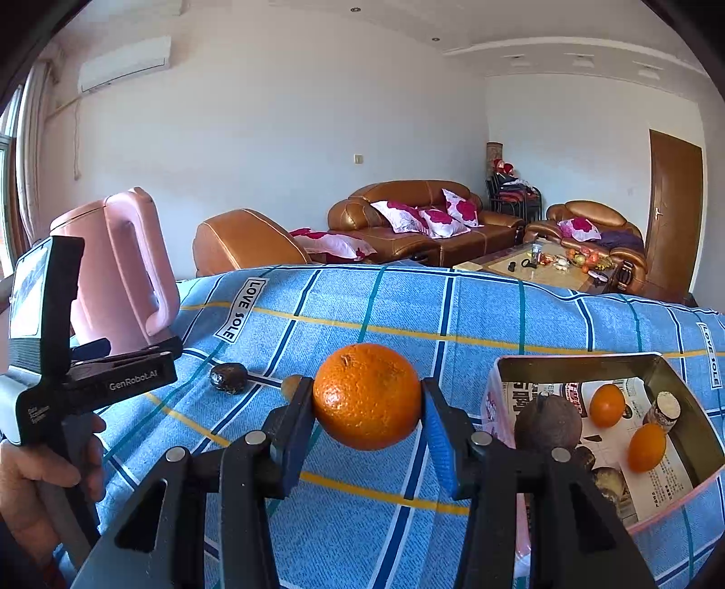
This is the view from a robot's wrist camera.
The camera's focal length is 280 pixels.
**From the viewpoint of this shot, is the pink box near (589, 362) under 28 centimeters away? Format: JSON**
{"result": true}

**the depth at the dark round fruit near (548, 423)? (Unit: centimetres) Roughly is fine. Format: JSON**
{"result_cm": 13}

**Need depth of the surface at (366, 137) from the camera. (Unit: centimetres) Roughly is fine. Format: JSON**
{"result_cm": 235}

